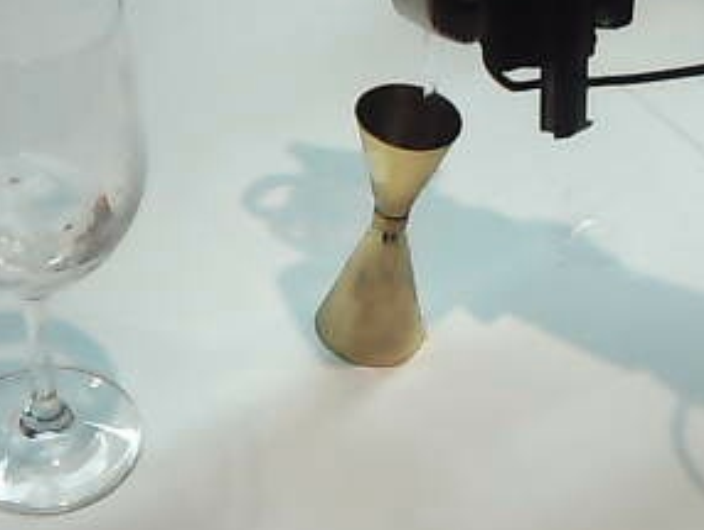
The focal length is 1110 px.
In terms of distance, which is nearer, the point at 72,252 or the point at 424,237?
the point at 72,252

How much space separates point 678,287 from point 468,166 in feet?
0.45

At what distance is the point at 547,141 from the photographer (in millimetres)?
668

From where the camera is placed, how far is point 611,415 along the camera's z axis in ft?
1.69

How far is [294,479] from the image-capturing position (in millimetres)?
467

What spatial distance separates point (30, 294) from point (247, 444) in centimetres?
13.8

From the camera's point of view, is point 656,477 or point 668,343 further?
point 668,343

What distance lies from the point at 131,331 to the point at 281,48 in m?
0.25

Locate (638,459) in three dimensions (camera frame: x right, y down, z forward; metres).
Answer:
(0.131, 0.089, 0.499)

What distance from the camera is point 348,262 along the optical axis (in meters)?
0.51

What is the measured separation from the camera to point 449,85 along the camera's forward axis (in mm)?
696

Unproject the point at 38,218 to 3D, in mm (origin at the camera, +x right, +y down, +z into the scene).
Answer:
(-91, -13, 336)

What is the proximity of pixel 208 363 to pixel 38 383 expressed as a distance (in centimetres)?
8.4

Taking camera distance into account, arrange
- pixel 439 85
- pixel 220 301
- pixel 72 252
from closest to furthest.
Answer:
1. pixel 72 252
2. pixel 220 301
3. pixel 439 85

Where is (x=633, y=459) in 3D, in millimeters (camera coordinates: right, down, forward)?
(129, 89, 499)

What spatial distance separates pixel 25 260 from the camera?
347 mm

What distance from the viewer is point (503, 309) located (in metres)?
0.56

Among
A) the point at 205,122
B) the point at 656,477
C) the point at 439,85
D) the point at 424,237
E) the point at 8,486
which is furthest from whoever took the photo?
the point at 439,85

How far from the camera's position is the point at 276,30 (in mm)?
712

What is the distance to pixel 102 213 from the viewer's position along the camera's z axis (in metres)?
0.35

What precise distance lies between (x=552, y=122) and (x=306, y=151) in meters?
0.22

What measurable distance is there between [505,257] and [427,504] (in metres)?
0.17

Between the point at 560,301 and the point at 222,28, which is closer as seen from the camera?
the point at 560,301
